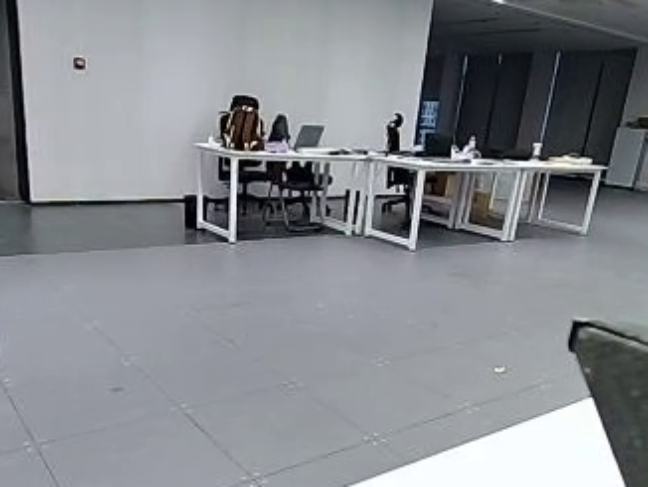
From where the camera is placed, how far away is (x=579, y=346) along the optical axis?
0.293 ft

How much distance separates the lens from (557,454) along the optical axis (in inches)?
24.04

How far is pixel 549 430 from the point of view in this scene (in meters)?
0.667

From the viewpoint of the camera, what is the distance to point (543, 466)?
1.918 feet

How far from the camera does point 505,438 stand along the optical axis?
63.6cm

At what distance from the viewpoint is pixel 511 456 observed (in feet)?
1.960
